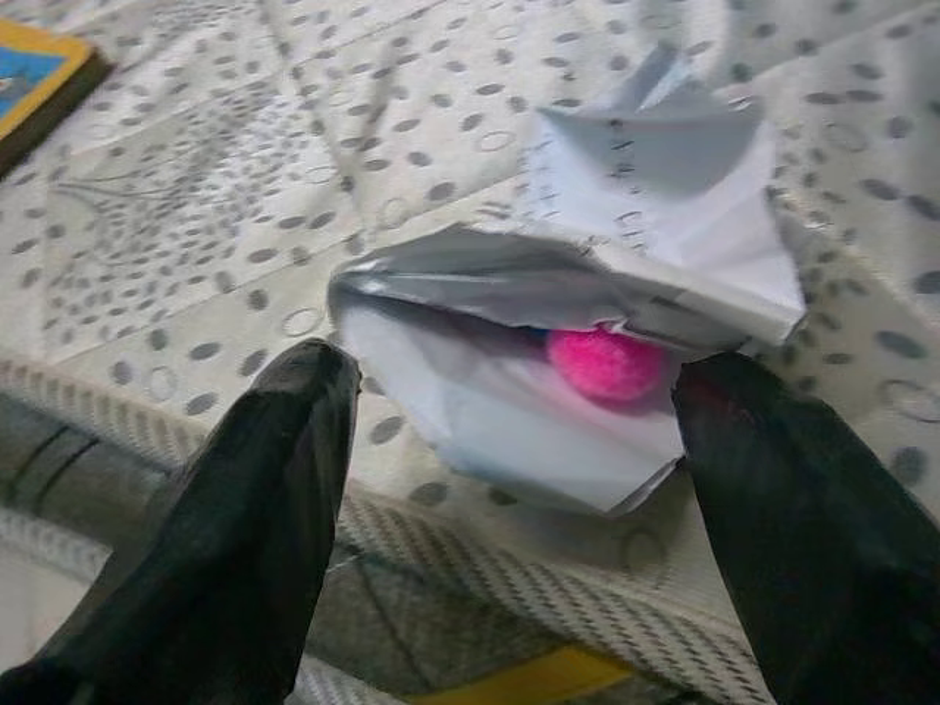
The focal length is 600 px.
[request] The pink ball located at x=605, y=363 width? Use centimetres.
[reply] ~1.2cm
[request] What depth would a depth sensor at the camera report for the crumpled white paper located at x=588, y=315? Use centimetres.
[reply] ~10.3cm
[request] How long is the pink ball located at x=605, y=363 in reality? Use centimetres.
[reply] ~2.0cm
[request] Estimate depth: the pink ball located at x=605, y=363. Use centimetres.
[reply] ~10.4cm
